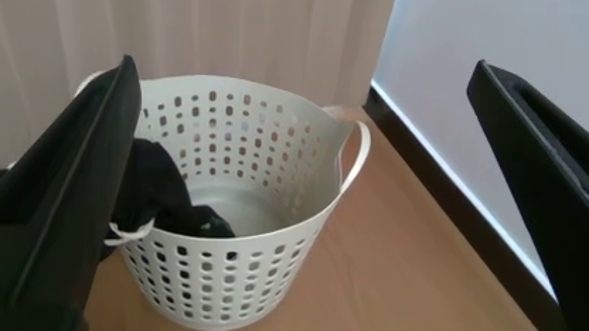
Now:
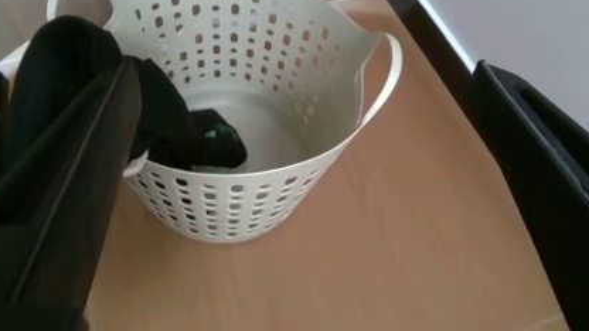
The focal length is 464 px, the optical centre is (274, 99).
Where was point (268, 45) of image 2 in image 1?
[258, 143]
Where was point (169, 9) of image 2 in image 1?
[172, 110]
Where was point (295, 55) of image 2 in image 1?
[282, 151]
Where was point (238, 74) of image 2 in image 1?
[231, 171]
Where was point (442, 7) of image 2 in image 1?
[411, 112]
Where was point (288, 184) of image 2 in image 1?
[277, 253]
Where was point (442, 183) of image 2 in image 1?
[425, 271]
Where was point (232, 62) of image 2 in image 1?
[226, 160]
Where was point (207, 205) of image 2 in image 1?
[203, 279]
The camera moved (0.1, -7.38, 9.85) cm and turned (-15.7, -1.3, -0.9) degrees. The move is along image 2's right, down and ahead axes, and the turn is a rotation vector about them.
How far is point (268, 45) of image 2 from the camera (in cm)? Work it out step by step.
Match in image 1: (258, 143)
Lens distortion: small
Corrected for the turn = (258, 143) rotated by (15.7, 1.3, 0.9) degrees = (269, 15)
Disparity in y = 15 - 45 = -30 px
Pixels from centre = 15 - 99 = -84 px
Depth = (focal length × move down - pixels from centre × move ahead) / disparity = (464 × (-7.38) - (-84) × 9.85) / (-30) = (-3424.32 - (-827.4)) / (-30) = -2596.92 / (-30) = 86.6 cm
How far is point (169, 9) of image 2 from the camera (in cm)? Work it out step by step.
Match in image 1: (172, 110)
Lens distortion: small
Corrected for the turn = (172, 110) rotated by (15.7, 1.3, 0.9) degrees = (181, -21)
Disparity in y = -21 - 9 = -30 px
Pixels from centre = -21 - 99 = -120 px
Depth = (focal length × move down - pixels from centre × move ahead) / disparity = (464 × (-7.38) - (-120) × 9.85) / (-30) = (-3424.32 - (-1182)) / (-30) = -2242.32 / (-30) = 74.7 cm
